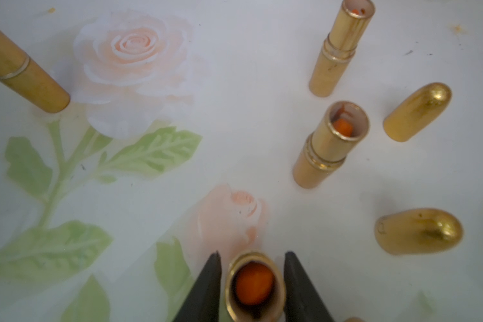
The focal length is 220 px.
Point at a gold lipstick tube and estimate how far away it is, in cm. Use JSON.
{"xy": [356, 11], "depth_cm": 10.8}
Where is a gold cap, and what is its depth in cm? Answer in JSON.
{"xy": [420, 108], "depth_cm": 12.2}
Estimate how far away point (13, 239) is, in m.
0.114
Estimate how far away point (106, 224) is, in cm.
11.8
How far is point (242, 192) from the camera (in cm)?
12.7
